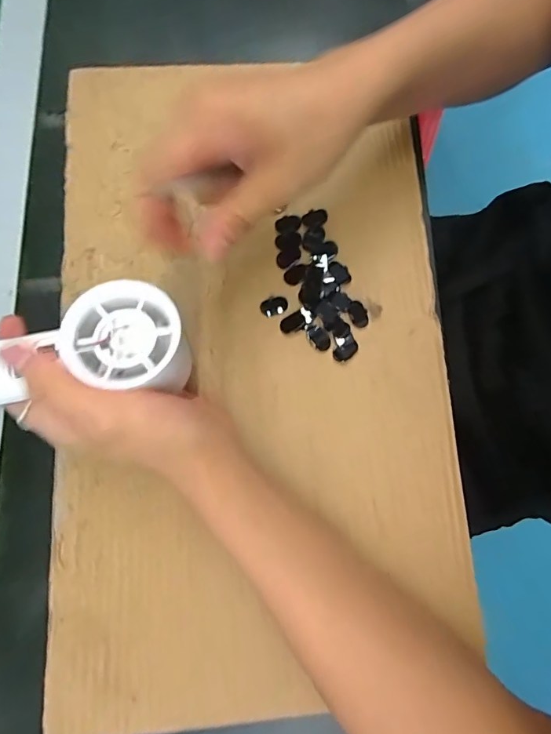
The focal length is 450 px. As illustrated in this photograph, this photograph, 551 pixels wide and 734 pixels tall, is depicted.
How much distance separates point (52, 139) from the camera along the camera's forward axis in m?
0.366

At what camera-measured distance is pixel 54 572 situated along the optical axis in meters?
0.300

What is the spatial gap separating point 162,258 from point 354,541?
24.0cm

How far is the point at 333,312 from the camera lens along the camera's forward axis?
0.320 meters

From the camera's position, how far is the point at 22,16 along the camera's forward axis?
384 mm

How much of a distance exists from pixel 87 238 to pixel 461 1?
298 millimetres

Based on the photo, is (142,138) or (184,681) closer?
(184,681)

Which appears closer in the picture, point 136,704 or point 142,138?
point 136,704

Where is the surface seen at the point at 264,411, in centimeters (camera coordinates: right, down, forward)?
(-0.5, 2.9, 31.0)

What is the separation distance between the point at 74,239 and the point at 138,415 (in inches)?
7.26

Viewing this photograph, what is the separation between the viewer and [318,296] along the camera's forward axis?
32.4 cm

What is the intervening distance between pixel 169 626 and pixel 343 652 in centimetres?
10.7

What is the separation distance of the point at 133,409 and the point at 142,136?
0.241 m

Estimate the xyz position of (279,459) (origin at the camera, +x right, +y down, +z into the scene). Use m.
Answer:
(0.005, 0.060, 0.299)

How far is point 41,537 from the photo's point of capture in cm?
30.4

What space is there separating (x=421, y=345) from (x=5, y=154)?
34.9 cm

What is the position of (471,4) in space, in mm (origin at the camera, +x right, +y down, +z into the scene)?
(125, -230, 268)

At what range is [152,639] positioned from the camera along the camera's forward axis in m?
0.287

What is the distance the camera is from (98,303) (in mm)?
245

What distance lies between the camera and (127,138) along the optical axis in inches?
14.08
